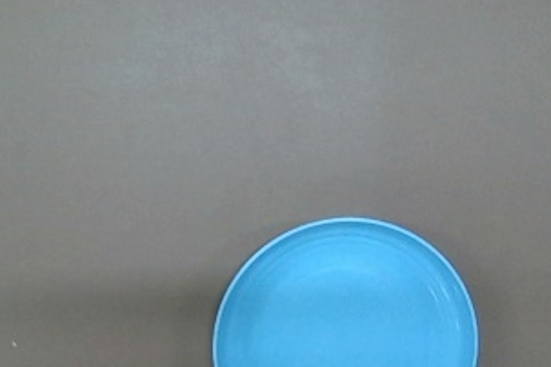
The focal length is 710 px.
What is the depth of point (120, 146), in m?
0.517
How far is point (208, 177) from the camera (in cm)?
52.3
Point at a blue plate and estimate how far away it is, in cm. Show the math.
Location: (348, 329)
Opposite edges: (213, 345), (477, 345)
Span in the image = 477 - 213 = 264 px
Physical span: about 19.6 cm
Distance from the camera = focal length * physical span / span in the image = 710 * 19.6 / 264 = 52.7 cm
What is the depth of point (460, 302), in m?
0.520
